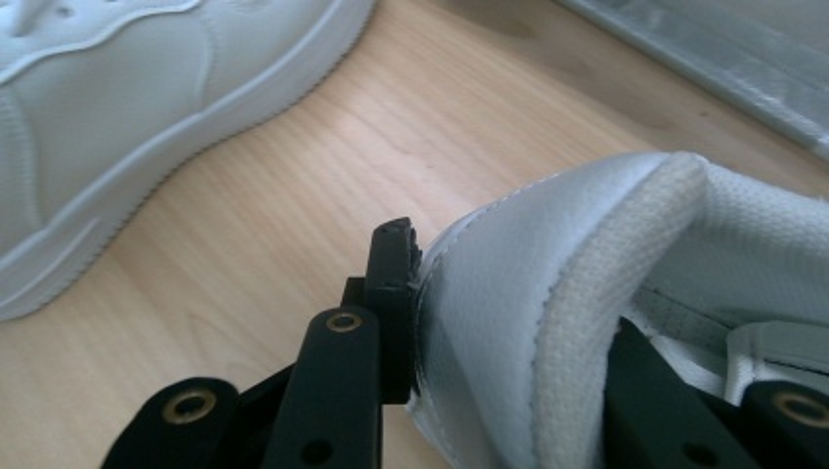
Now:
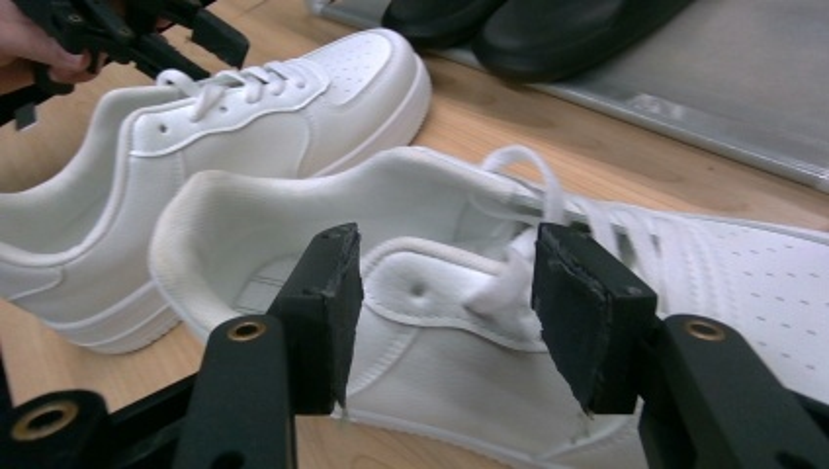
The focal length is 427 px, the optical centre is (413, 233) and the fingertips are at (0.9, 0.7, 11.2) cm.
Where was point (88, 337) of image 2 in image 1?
out of view
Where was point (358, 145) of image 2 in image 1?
[283, 56]
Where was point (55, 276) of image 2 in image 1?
out of view
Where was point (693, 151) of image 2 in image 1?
[688, 88]
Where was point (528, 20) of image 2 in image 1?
out of view
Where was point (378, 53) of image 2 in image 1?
out of view
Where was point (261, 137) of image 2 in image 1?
[137, 56]
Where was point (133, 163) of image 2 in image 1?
out of view
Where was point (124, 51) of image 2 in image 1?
out of view
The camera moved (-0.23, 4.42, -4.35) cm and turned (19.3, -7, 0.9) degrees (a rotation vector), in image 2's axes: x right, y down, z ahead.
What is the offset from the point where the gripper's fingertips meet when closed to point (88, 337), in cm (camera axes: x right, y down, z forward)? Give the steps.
Same point in image 1: out of view, so can't triangulate
Depth ≈ 22.6 cm
Right of the camera ≈ -17.4 cm
Down from the camera ≈ 5.5 cm
Offset = (right, down, depth) - fingertips = (-17.4, 5.5, 22.6) - (0.9, 0.7, 11.2) = (-18.3, 4.8, 11.4) cm
If I closed now, would that point be between the fingertips? no
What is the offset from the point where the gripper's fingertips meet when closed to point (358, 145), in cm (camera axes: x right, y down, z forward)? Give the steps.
Same point in image 1: (283, 56)
Lens distortion: small
With the camera's turn undone = (283, 56) rotated by (-19.3, 7, -0.9) degrees = (345, 213)
Shift in y = 213 - 145 = 68 px
Pixels from centre = 213 - 233 = -20 px
Depth = (focal length · move down - pixels from centre · move ahead) / shift = (427 · 4.42 - (-20) · (-4.35)) / 68 = (1887.34 - 87) / 68 = 1800.34 / 68 = 26.5 cm
Right of the camera = (x - centre x) · depth / focal length = (358 - 413) · 26.5 / 427 = -3.4 cm
Down from the camera = (y - centre y) · depth / focal length = (145 - 233) · 26.5 / 427 = -5.5 cm
Offset = (right, down, depth) - fingertips = (-3.4, -5.5, 26.5) - (0.9, 0.7, 11.2) = (-4.3, -6.2, 15.3) cm
If I closed now, would that point be between the fingertips? no
